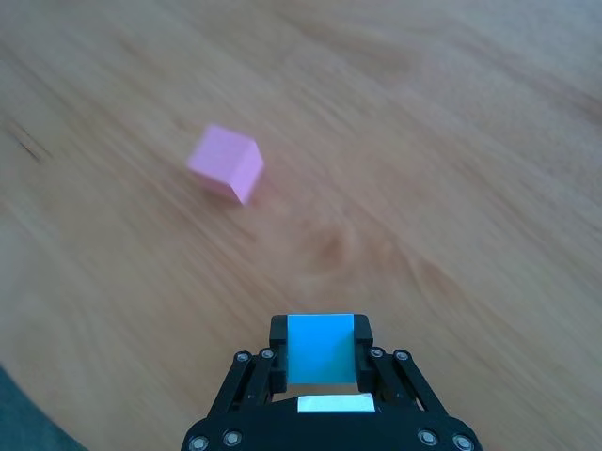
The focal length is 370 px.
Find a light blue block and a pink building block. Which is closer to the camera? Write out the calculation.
Light blue block: at (321, 338), depth ~ 16.2 cm
Pink building block: at (227, 160), depth ~ 20.7 cm
Compare the depths: 16.2 < 20.7
Answer: light blue block
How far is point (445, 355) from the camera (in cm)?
19.7
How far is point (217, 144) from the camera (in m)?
0.21
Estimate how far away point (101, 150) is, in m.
0.25
